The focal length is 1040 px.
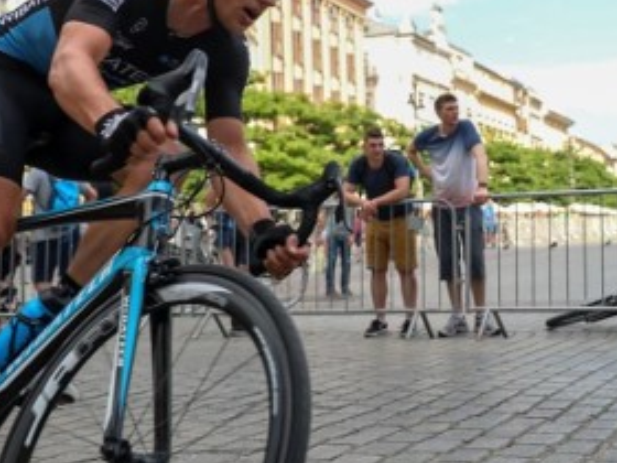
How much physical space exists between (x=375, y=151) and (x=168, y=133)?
895 cm

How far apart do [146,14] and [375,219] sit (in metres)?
7.93

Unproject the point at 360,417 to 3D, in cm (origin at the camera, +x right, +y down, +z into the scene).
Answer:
(27, 95, 541)

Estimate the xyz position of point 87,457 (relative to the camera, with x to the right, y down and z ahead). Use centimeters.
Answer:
(-54, 55, 262)

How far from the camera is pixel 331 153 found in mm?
43698

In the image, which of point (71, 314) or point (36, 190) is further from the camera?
point (36, 190)

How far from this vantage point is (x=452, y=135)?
1053 centimetres

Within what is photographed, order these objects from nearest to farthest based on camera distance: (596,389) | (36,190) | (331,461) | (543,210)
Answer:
(331,461), (596,389), (36,190), (543,210)

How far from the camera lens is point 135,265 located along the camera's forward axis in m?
2.35

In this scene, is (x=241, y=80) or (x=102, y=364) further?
(x=241, y=80)

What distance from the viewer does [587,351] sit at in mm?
8237

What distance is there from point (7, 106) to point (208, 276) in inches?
40.7

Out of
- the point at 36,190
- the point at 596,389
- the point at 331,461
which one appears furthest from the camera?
the point at 36,190

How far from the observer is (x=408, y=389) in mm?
6428

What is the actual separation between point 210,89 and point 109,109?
82 cm

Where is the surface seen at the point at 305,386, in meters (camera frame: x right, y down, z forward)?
(-0.01, 0.30, 2.02)

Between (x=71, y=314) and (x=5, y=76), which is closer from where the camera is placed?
(x=71, y=314)

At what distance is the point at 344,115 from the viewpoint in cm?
4479

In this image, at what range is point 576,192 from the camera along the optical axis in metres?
10.00

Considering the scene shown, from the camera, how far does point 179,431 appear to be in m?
2.45

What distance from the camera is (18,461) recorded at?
229 centimetres

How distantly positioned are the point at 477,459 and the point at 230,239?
7.54 meters

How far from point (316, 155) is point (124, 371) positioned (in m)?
39.4
